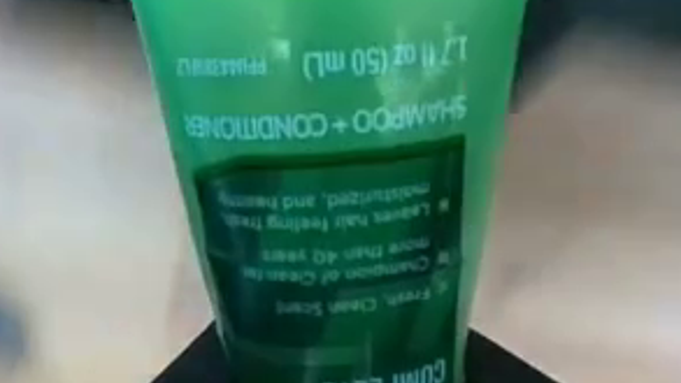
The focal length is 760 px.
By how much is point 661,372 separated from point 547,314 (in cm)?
3.5

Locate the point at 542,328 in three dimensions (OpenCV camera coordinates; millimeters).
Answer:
(57, 39, 216)

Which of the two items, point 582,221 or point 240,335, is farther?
point 582,221

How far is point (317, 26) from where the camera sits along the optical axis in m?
0.062

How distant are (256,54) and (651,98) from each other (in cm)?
16.5

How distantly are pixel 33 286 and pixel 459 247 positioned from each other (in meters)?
0.194

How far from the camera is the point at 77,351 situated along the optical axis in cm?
23.5

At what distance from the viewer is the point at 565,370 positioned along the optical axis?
0.714 feet

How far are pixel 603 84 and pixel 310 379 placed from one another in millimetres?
154

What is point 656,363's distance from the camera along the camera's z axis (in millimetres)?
214

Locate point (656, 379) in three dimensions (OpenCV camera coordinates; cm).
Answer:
(8.8, 5.3, 21.5)

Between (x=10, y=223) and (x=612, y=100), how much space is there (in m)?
0.179

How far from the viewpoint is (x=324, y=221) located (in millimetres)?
68

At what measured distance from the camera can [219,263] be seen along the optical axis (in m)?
0.074

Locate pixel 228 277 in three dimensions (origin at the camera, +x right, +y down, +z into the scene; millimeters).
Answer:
(-11, 9, 74)

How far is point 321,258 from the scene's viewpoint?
7.0 cm

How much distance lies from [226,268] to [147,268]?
0.162 metres

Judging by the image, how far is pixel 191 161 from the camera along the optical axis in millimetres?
70

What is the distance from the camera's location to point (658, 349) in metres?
0.214

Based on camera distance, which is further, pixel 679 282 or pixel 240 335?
pixel 679 282

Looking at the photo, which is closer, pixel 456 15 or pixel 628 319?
pixel 456 15
